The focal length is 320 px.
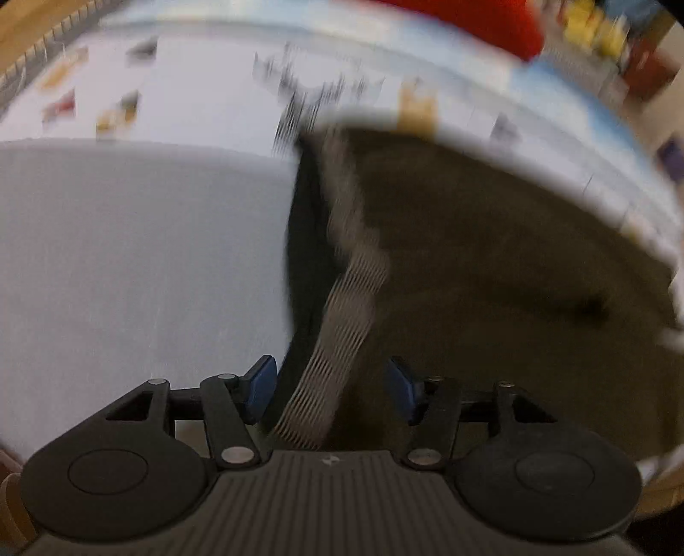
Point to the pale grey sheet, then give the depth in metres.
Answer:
[141,257], 0.235 metres

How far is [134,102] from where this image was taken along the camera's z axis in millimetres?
294

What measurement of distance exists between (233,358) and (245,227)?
11.2 centimetres

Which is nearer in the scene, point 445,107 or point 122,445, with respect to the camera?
point 122,445

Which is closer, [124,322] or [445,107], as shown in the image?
[124,322]

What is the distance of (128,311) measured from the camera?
218mm

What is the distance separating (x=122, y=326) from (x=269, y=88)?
323mm

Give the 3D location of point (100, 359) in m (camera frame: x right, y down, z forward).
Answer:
(-0.184, 0.059, 0.199)

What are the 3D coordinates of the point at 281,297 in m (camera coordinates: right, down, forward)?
(-0.041, 0.009, 0.250)

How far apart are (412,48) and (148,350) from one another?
638 mm

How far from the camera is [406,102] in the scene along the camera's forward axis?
39.0 centimetres

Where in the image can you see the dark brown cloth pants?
(492, 278)

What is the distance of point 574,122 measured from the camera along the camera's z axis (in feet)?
1.851

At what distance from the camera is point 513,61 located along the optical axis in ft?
1.902

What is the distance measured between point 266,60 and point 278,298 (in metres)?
0.358

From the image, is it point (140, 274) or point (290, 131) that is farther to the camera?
point (290, 131)

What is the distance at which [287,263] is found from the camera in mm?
262

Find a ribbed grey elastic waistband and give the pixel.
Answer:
[342, 325]

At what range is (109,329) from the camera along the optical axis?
0.209m

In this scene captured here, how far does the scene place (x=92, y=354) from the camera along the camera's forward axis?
198mm
